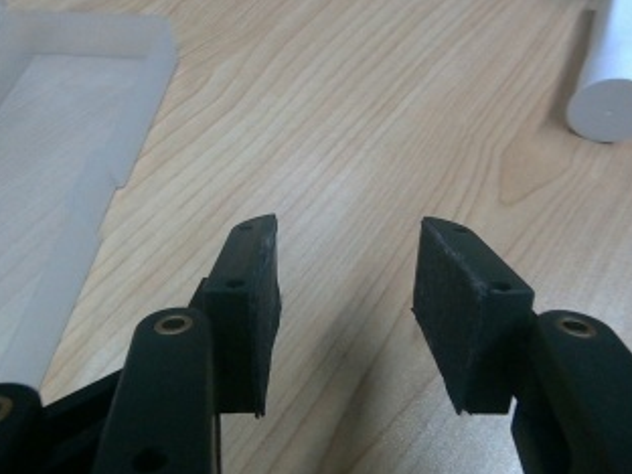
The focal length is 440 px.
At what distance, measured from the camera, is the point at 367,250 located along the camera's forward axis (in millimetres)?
144

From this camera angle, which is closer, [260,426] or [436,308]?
[436,308]

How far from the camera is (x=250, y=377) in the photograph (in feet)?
0.256

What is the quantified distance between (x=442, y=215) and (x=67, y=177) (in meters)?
0.136

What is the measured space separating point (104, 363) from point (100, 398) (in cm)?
6.7

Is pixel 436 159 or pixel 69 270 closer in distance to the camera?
pixel 69 270

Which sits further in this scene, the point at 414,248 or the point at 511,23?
the point at 511,23

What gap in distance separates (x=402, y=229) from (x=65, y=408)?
11.1 centimetres

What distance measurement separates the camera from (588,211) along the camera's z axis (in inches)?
5.93

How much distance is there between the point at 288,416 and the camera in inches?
4.65

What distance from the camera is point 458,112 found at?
0.176 meters

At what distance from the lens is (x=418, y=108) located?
0.177 meters

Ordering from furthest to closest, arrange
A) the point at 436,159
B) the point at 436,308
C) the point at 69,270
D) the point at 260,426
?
1. the point at 436,159
2. the point at 69,270
3. the point at 260,426
4. the point at 436,308

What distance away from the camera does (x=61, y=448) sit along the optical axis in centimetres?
6.0

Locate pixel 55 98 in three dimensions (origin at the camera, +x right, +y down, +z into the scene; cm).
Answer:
(-11.0, -5.9, 18.3)

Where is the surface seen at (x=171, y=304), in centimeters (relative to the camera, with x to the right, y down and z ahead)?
(-4.5, 2.1, 13.5)

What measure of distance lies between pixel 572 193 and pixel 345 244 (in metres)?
0.082

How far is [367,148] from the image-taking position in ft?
0.546

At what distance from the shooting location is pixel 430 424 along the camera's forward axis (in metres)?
0.116

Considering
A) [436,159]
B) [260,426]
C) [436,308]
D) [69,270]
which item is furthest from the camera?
[436,159]

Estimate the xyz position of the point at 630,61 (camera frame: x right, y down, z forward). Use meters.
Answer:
(0.108, -0.060, 0.152)

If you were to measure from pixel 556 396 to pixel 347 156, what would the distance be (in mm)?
118

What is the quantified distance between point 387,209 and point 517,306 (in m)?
0.083
